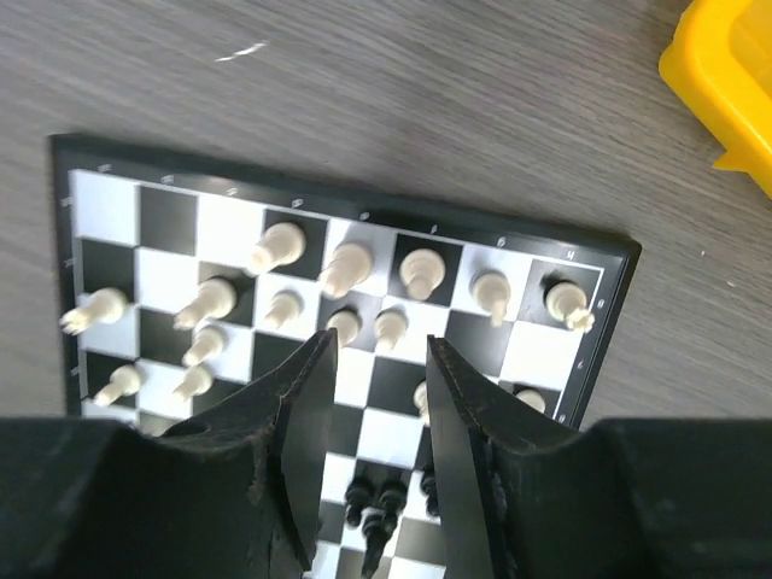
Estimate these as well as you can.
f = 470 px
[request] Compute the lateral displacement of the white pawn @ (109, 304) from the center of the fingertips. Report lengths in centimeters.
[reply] Left by 13.7 cm.
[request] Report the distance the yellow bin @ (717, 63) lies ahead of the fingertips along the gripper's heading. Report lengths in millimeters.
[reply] 63 mm.
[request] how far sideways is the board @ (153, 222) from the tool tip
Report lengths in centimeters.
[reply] Left by 11.1 cm.
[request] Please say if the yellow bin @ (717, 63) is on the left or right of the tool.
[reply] Right.
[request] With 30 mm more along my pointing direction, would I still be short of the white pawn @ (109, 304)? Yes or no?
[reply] Yes.
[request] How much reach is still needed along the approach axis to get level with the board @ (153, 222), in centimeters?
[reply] 8.7 cm.
